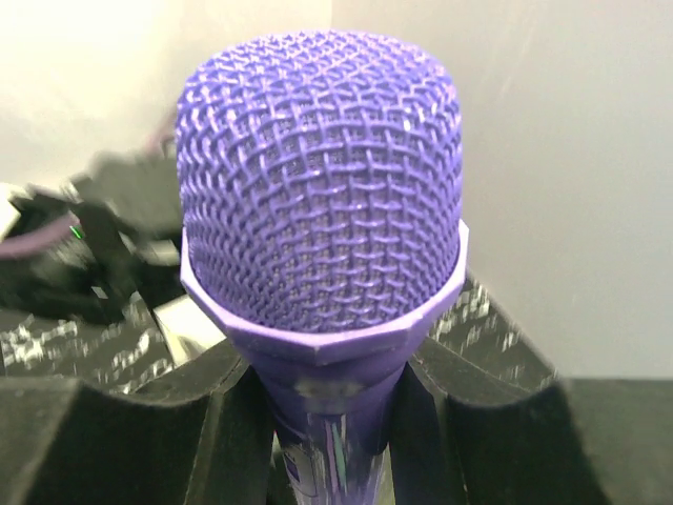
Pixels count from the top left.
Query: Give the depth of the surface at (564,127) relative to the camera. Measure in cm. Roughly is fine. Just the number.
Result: 50
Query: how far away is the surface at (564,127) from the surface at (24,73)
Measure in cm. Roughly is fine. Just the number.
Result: 75
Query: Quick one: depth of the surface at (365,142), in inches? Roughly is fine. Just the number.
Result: 2
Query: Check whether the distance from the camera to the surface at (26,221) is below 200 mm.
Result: no
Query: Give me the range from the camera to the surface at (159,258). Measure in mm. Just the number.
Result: 226
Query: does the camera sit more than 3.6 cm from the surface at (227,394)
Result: yes
